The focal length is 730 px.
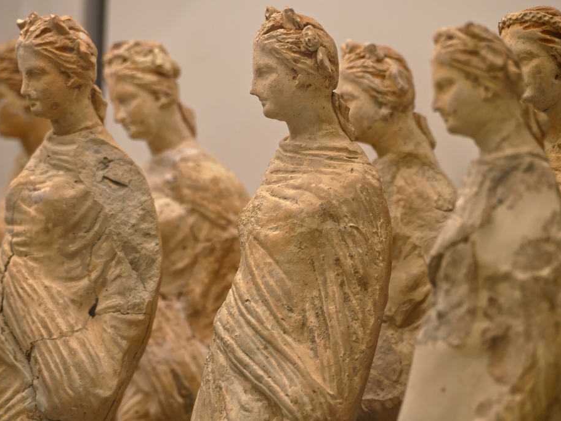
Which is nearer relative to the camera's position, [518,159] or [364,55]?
[518,159]

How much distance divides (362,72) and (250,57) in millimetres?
1368

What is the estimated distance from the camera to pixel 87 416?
267cm

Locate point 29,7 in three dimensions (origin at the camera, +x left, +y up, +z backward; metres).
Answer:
(1.98, 1.60, -5.82)

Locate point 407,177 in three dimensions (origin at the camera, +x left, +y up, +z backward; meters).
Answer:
(-0.55, 0.14, -3.13)

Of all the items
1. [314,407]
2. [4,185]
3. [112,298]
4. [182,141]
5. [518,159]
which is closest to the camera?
[518,159]

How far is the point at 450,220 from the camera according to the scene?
5.64 feet

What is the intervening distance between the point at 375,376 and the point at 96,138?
146cm

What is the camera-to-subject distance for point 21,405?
2.69 m

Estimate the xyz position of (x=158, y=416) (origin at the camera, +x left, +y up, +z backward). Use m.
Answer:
(0.59, -1.00, -3.55)

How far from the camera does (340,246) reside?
2.23 m

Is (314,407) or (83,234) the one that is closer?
(314,407)

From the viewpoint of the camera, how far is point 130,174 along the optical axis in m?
2.85

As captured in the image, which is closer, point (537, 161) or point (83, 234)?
point (537, 161)

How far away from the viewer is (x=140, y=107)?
3.97 metres

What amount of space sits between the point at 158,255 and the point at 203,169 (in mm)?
1074

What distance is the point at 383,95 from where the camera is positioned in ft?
10.3

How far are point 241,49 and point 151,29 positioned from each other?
3.32 feet

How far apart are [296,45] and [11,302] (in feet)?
4.71

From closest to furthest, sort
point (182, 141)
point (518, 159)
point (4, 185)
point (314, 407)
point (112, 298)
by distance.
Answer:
1. point (518, 159)
2. point (314, 407)
3. point (112, 298)
4. point (182, 141)
5. point (4, 185)

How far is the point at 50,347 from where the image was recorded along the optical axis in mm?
2680

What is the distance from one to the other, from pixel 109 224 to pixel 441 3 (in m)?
1.93

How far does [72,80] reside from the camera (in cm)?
288
